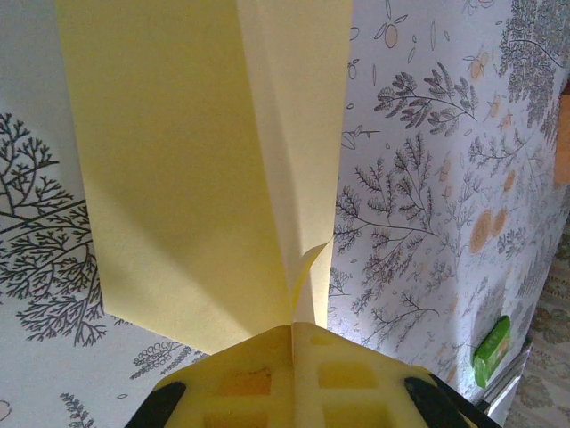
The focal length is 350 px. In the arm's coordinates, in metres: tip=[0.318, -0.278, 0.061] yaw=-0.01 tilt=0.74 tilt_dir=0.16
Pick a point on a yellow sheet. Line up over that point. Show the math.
Yellow sheet: at (208, 151)
Spot straight below the gripper: (219, 286)
Offset right in the image ~ 0.000 m
Offset up in the image ~ 0.047 m
Image right, in the arm's axes = (cos(yaw), sin(yaw)) = (cos(-0.01), sin(-0.01)) = (1.000, -0.010)
Image up, in the arm's axes = (-sin(yaw), cos(yaw)) = (0.010, 1.000)
Move = offset right * image right + offset up * image up = 0.000 * (1.000, -0.010) + 0.047 * (0.010, 1.000) = (0.000, 0.047) m
Target = tip + move = (0.318, -0.278) + (0.000, 0.047) = (0.318, -0.231) m
Distance to move = sqrt(0.000**2 + 0.047**2) = 0.047 m
Already lined up (within 0.02 m)? 0.047 >= 0.02, so no
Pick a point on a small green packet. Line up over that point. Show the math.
Small green packet: at (490, 354)
Spot straight below the gripper: (219, 286)
Offset right in the image ~ 0.320 m
Offset up in the image ~ -0.219 m
Image right, in the arm's axes = (cos(yaw), sin(yaw)) = (cos(-0.01), sin(-0.01)) = (1.000, -0.010)
Image up, in the arm's axes = (-sin(yaw), cos(yaw)) = (0.010, 1.000)
Move = offset right * image right + offset up * image up = 0.320 * (1.000, -0.010) + (-0.219) * (0.010, 1.000) = (0.318, -0.222) m
Target = tip + move = (0.318, -0.278) + (0.318, -0.222) = (0.636, -0.500) m
Distance to move = sqrt(0.318**2 + (-0.222)**2) = 0.388 m
Already lined up (within 0.02 m)? 0.388 >= 0.02, so no
